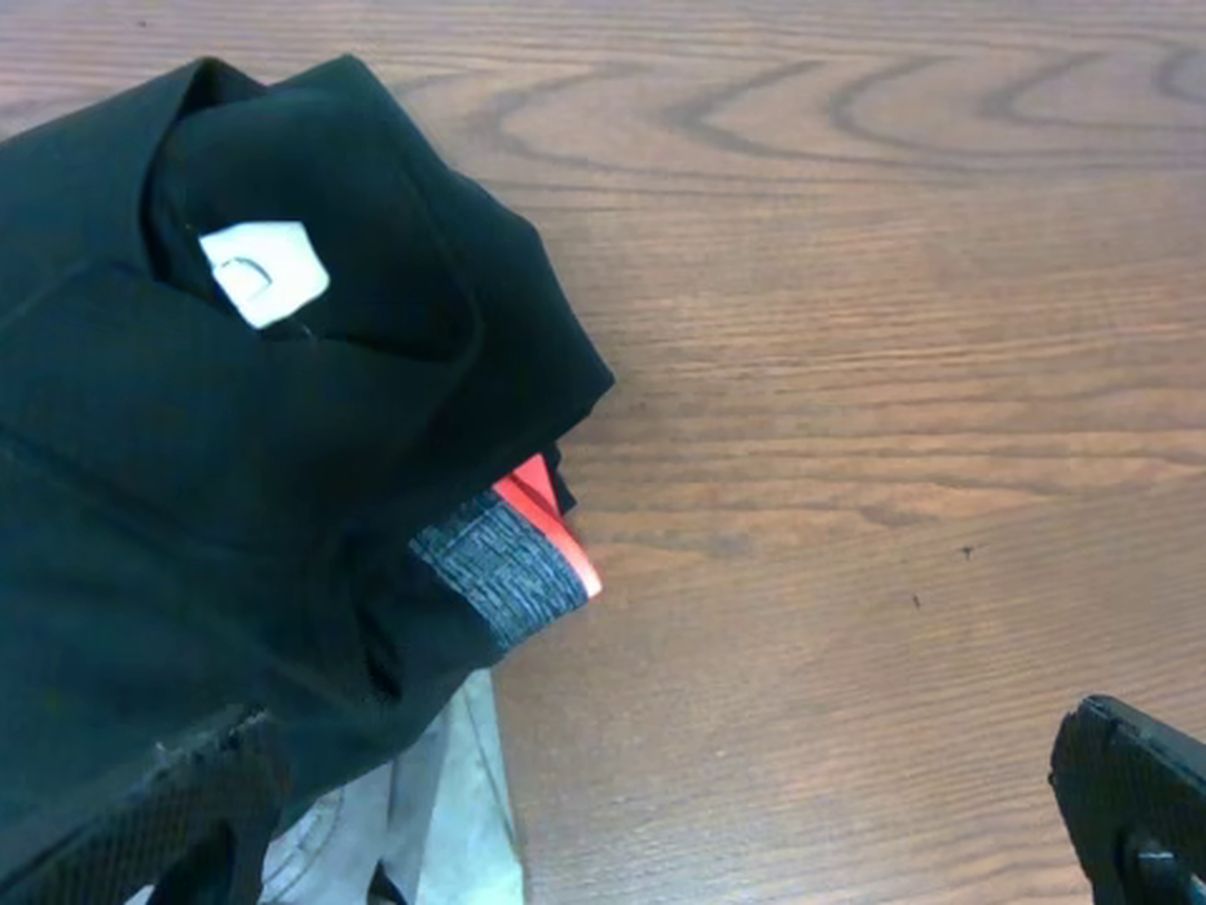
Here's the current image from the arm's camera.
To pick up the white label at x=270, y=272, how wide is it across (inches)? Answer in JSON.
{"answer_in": 1.1}
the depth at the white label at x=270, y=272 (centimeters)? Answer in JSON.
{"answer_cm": 24.3}
